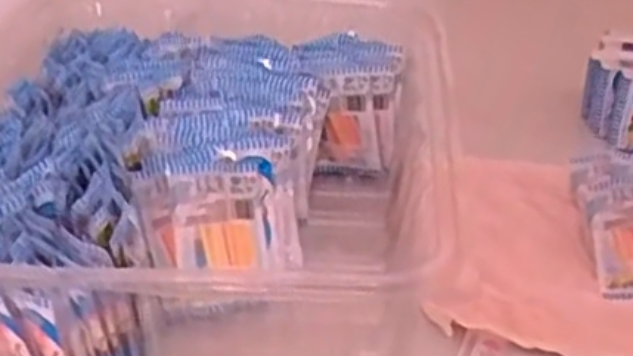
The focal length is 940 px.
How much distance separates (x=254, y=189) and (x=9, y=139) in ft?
0.548

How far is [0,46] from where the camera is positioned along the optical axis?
0.711 m

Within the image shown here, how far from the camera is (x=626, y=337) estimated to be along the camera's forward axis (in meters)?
0.616

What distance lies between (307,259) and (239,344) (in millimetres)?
144

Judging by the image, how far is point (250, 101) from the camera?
73.1 cm

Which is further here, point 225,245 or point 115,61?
point 115,61

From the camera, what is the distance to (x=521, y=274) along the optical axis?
679mm

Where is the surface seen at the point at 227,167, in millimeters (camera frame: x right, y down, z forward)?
(-62, -7, 671)

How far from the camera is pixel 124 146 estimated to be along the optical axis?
66.6 centimetres

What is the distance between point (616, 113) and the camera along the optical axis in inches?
35.79

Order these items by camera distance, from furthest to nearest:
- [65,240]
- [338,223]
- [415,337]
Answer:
[338,223] → [415,337] → [65,240]

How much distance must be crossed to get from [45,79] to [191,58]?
0.128 metres

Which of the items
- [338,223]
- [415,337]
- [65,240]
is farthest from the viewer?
[338,223]

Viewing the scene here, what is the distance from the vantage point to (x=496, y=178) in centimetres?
73.4

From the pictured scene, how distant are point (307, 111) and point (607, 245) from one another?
25.4 centimetres

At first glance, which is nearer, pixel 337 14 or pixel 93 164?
pixel 93 164

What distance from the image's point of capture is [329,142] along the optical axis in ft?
2.669

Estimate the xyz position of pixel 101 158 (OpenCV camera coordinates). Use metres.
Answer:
(-0.141, -0.012, 0.626)

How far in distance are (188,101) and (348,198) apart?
15.5 cm

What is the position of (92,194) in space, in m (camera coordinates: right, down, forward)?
(-0.139, 0.010, 0.592)

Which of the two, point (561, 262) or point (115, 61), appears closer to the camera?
point (561, 262)

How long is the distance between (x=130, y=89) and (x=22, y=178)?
5.96 inches

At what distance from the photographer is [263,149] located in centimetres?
67.9
